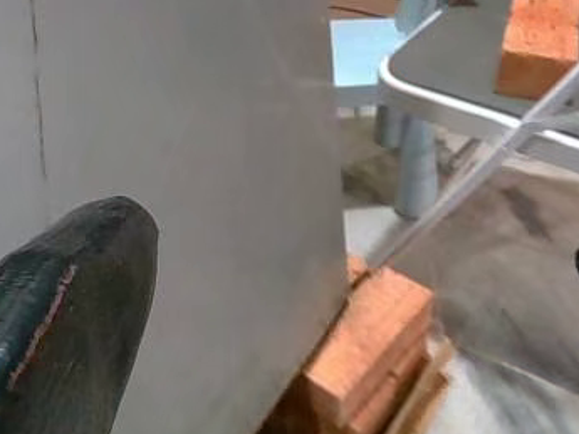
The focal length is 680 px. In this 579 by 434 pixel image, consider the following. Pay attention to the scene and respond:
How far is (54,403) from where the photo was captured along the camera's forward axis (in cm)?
6.9

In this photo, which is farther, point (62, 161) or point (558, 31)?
point (558, 31)

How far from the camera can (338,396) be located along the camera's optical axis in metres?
0.78

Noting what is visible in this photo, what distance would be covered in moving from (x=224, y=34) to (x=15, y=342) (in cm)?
45.9

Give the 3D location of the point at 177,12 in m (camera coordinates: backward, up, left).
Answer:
(-0.448, 0.136, 0.074)

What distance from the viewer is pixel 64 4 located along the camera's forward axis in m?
0.37

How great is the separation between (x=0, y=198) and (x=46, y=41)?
9.0 centimetres

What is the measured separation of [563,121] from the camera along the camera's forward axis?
0.76 m

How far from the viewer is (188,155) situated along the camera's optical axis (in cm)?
50.0

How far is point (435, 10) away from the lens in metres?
1.05

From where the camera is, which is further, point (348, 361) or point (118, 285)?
point (348, 361)

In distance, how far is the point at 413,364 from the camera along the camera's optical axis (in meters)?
0.91

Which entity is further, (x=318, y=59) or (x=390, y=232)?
(x=390, y=232)

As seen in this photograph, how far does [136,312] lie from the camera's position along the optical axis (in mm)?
97

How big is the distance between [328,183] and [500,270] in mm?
517

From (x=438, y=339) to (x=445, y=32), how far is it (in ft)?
1.51

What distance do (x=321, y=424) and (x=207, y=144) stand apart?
46.7 cm

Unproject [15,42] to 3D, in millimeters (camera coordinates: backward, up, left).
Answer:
(-353, 91, 142)

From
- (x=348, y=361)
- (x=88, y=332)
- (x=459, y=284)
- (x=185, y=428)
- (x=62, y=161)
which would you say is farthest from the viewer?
(x=459, y=284)

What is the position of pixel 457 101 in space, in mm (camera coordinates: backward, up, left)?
(-847, 146, -214)

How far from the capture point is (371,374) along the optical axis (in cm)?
82.0

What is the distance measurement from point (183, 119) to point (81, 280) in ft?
1.38

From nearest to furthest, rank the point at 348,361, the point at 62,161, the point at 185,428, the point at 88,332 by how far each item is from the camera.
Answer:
the point at 88,332
the point at 62,161
the point at 185,428
the point at 348,361
